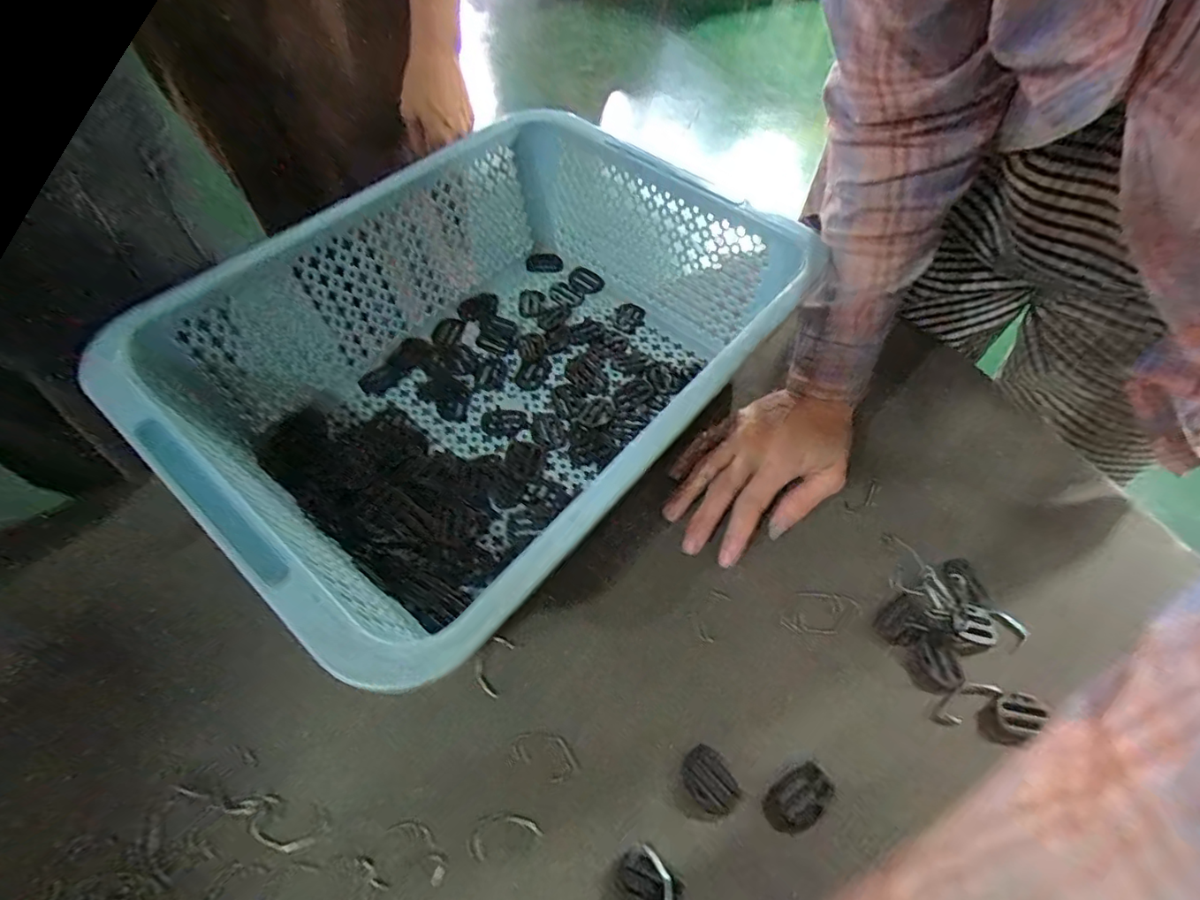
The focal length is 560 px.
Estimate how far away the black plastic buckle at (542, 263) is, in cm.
52.6
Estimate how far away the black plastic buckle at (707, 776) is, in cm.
30.9
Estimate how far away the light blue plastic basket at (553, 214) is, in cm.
39.1
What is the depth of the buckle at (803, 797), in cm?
30.3
